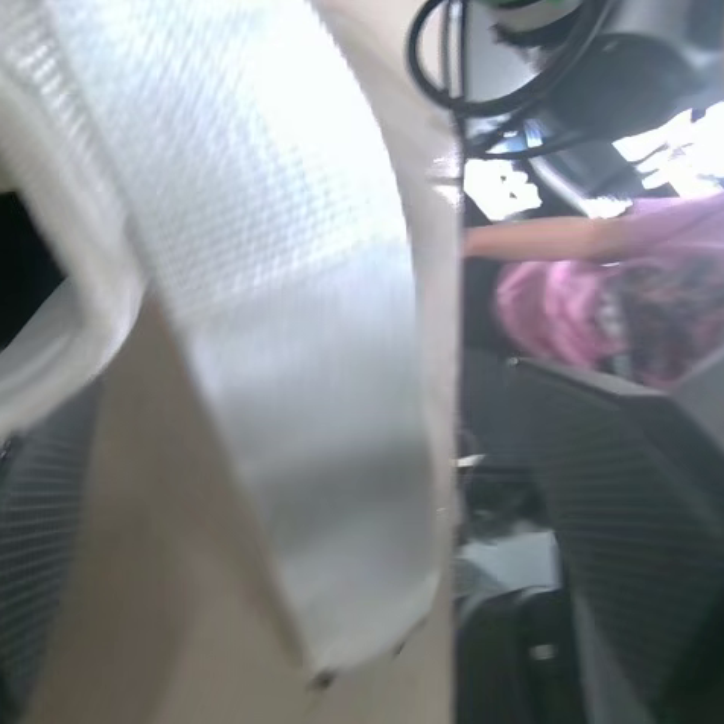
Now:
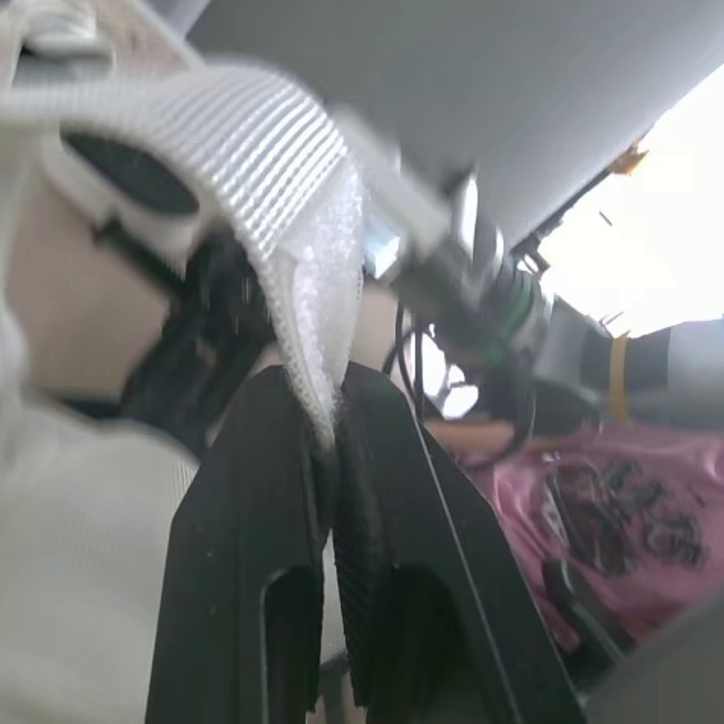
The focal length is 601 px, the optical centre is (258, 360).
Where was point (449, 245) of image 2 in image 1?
out of view
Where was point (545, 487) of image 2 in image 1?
[604, 292]
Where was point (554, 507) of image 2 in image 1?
[613, 311]
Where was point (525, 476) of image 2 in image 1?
[583, 282]
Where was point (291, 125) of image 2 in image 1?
moved
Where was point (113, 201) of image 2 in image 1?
out of view
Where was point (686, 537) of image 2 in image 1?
out of view
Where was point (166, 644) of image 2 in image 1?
on the gripper
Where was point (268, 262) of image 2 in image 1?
moved
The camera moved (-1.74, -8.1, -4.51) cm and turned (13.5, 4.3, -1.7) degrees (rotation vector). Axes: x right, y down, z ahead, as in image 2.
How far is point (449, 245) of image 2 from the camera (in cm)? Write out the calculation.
In image 1: out of view, so can't triangulate
Depth by eye ≈ 23.3 cm
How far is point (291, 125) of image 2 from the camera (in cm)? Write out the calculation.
In image 1: it moved, so can't triangulate
Depth by eye ≈ 7.4 cm
